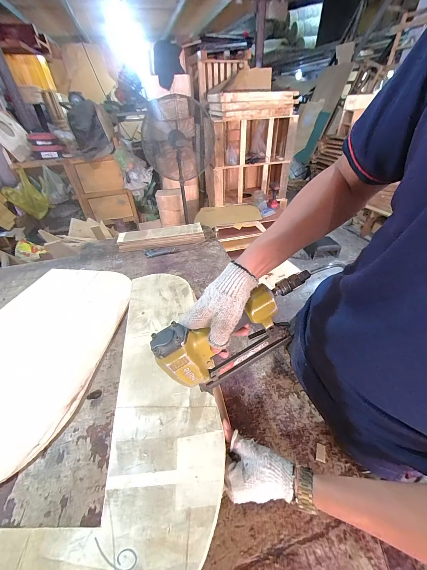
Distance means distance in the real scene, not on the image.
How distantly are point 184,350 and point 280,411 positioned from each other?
0.318m

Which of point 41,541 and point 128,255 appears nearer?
point 41,541

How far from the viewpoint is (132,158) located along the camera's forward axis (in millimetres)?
2249

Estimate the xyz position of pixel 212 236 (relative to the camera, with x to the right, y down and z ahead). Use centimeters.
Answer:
(-0.5, -23.5, 111.6)

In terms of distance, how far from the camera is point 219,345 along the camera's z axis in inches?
13.35

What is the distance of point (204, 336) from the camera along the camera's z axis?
36.3cm

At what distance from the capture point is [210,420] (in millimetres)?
406

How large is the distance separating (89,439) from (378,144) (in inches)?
27.57

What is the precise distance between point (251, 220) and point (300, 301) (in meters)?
0.821

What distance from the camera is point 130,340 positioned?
57.5 centimetres

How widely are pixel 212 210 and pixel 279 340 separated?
6.395ft

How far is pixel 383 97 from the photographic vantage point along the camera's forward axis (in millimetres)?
255

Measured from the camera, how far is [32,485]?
0.426 metres

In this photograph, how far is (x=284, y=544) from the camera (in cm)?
36.4

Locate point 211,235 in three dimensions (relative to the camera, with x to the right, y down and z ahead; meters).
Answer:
(-0.009, -0.244, 1.128)

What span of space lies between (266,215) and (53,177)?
208.7cm

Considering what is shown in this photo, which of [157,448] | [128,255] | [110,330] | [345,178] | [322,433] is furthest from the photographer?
[128,255]

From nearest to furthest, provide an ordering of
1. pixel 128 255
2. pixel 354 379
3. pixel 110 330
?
pixel 354 379 → pixel 110 330 → pixel 128 255

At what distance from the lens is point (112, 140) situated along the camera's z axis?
2.253m

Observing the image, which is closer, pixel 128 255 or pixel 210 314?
pixel 210 314

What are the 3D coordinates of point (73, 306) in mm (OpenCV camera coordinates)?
(-490, 74, 806)

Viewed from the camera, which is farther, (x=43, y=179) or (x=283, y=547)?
(x=43, y=179)

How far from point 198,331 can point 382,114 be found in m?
0.356
